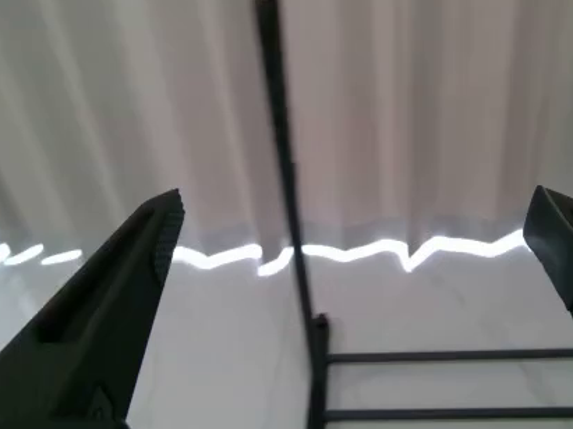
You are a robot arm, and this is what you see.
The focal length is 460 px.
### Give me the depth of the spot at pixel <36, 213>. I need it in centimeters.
Around 139.5 cm.

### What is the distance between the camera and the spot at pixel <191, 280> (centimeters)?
I'd say 127.2 cm.

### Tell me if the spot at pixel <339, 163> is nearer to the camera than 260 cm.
yes

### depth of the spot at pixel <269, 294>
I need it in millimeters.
The camera is 1184 mm from the spot at pixel <269, 294>.

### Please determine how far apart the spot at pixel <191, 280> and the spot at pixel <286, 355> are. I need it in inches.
Roughly 15.6 in.

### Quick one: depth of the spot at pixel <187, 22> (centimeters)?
Its depth is about 105.5 cm.

